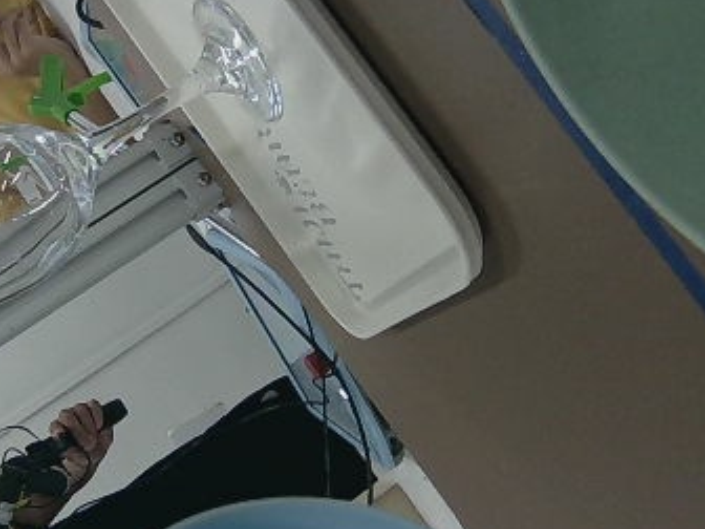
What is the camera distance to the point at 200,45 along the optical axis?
0.510 meters

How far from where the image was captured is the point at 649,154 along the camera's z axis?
0.573 feet

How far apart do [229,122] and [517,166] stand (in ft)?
0.855

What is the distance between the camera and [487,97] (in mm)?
315

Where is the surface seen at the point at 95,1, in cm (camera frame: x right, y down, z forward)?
(-17.6, -18.1, 65.4)

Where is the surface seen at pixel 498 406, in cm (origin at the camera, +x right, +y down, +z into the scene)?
(6.8, 6.7, 47.1)

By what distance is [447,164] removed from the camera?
0.365 m

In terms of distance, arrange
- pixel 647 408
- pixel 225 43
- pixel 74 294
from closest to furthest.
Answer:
pixel 647 408 < pixel 225 43 < pixel 74 294

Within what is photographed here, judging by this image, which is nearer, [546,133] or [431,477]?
[546,133]

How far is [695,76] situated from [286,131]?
325mm

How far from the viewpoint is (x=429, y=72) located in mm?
336

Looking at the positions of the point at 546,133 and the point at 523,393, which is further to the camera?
the point at 523,393

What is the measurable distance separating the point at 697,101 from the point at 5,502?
1174 millimetres

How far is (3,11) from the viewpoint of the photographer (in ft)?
4.329

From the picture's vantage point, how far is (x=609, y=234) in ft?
1.000

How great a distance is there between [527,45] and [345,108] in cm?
23.4

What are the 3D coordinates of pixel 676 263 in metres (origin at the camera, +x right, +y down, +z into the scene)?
(0.090, 0.000, 0.286)

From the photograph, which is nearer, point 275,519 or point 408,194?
point 275,519

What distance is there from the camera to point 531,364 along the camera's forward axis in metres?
0.410

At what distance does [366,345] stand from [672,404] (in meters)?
0.278

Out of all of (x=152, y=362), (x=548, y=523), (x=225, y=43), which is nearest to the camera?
(x=225, y=43)

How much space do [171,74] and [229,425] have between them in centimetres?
115.8

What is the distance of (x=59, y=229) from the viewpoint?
1.405 feet
